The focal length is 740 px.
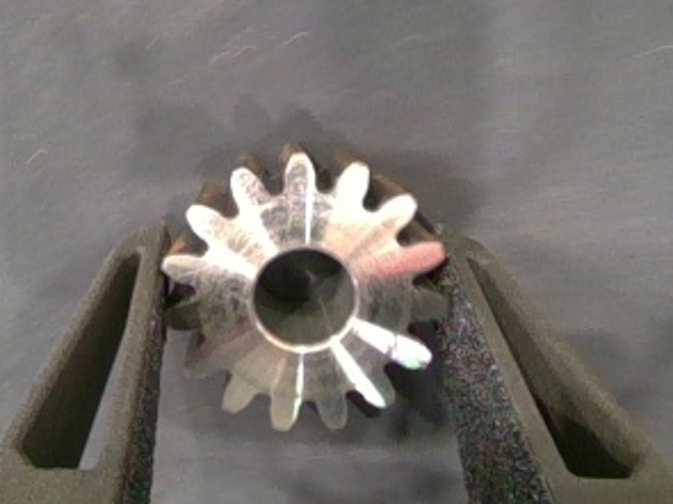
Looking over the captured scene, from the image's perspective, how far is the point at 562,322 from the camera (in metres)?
0.142

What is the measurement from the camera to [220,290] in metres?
0.113

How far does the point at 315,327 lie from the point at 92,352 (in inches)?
1.50

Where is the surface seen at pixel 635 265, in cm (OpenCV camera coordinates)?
(5.3, 0.3, 14.1)

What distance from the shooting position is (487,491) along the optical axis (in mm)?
97

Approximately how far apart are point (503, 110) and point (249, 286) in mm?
54

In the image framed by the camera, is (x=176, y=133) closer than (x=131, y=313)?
No

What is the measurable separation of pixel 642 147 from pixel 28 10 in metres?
0.107

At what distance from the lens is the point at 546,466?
0.263ft

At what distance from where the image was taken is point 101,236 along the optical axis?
0.129 metres

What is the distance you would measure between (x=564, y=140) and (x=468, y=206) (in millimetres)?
19

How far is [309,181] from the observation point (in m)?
0.114

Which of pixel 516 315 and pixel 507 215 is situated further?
pixel 507 215

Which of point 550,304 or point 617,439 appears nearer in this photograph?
point 617,439

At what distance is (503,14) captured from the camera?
0.128 m

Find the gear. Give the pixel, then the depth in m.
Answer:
[299,290], 0.124 m

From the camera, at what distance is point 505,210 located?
0.136 metres

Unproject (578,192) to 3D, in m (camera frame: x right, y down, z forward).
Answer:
(0.041, -0.010, 0.136)
